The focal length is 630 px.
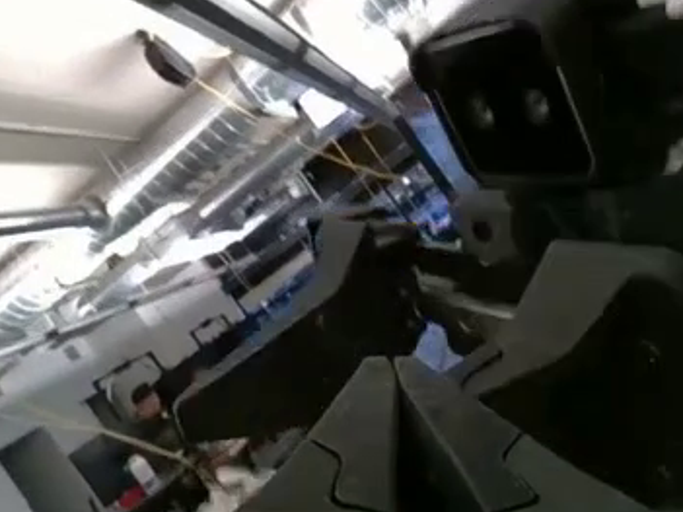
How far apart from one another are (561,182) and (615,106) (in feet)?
0.07

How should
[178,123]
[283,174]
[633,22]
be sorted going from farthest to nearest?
[283,174] > [178,123] > [633,22]

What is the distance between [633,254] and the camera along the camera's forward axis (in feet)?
0.39

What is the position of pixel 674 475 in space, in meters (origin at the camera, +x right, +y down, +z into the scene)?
(0.063, 0.042, 0.120)

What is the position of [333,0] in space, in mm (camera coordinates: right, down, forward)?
(-50, -1539, 3823)

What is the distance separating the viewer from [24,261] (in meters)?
4.32

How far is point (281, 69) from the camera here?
2.86m

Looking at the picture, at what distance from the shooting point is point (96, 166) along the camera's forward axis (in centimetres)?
422.3

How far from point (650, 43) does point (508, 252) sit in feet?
0.19

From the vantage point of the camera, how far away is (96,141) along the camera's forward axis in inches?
156.23

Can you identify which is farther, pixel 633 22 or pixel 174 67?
pixel 174 67

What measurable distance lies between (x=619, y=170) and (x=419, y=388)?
0.09m

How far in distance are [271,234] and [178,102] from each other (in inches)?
61.02

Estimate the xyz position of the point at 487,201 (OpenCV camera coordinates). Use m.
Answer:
(0.041, -0.015, 0.178)

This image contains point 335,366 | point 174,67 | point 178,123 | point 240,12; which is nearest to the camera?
point 335,366

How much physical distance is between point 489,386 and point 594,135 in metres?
0.07

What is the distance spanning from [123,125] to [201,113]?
1.647 ft

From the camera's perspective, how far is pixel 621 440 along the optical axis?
123 mm

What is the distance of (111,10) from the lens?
2.99 m

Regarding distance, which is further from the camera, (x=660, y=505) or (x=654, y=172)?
(x=654, y=172)

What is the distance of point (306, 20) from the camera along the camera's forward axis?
12.593 ft

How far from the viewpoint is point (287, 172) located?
17.550 feet

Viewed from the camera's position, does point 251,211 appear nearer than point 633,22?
No
